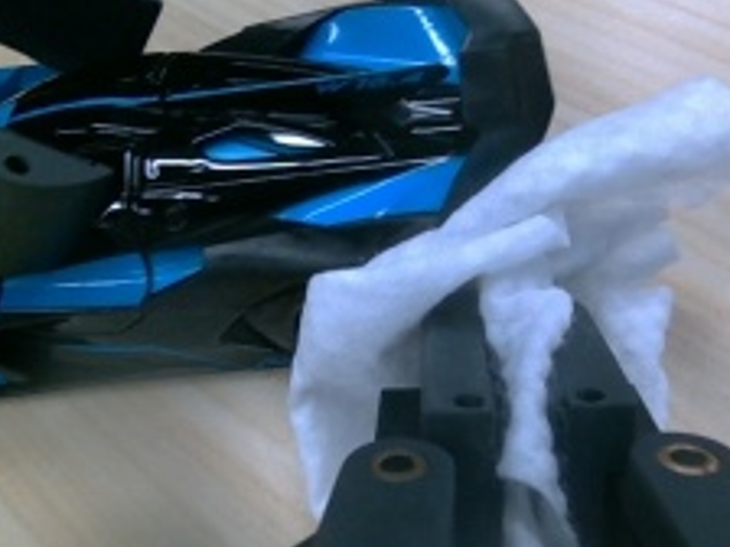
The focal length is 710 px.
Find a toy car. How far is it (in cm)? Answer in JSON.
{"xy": [272, 151], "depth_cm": 10.7}
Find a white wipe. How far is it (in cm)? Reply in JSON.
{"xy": [558, 236], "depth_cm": 8.0}
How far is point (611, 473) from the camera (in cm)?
6.9
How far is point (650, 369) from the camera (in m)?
0.088
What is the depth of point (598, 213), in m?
0.081
